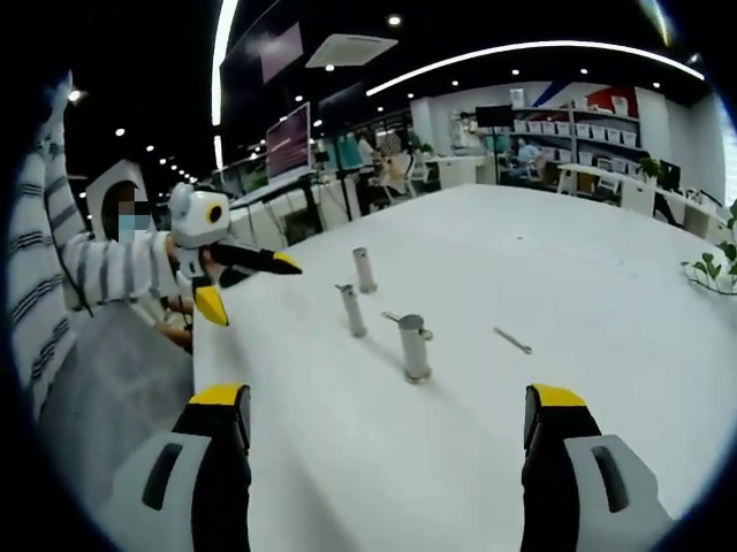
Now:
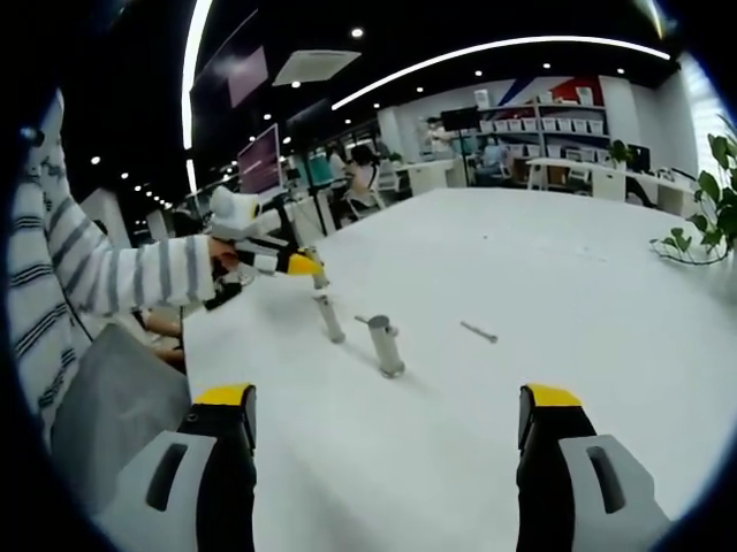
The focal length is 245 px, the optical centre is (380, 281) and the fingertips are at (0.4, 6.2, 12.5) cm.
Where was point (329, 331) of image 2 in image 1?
[351, 324]
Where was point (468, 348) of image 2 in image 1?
[501, 358]
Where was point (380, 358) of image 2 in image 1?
[407, 361]
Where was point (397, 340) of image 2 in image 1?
[429, 344]
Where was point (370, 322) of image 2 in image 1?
[400, 321]
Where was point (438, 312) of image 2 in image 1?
[470, 314]
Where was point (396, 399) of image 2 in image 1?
[419, 406]
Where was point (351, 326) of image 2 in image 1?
[377, 321]
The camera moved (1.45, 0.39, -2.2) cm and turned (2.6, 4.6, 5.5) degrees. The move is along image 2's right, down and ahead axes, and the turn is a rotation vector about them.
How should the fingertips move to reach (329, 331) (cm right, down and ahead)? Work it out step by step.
In image 1: (351, 324)
Lens distortion: too large to triangulate
Estimated depth: about 28.6 cm
Right of the camera: about -6.0 cm
Down from the camera: about 6.1 cm
From the fingertips = (right, down, depth) - fingertips = (-6.0, 6.1, 28.6) - (0.4, 6.2, 12.5) = (-6.4, -0.1, 16.1) cm
Is that point where the fingertips would close? no
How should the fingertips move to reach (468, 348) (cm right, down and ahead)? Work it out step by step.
In image 1: (501, 358)
Lens distortion: too large to triangulate
Estimated depth: about 23.6 cm
Right of the camera: about 9.2 cm
Down from the camera: about 7.0 cm
From the fingertips = (right, down, depth) - fingertips = (9.2, 7.0, 23.6) - (0.4, 6.2, 12.5) = (8.8, 0.8, 11.1) cm
Is that point where the fingertips would close? no
